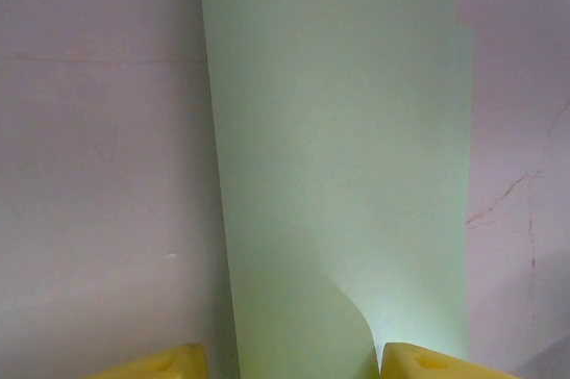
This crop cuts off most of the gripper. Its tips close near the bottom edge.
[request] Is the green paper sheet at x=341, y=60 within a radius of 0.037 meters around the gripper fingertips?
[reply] no
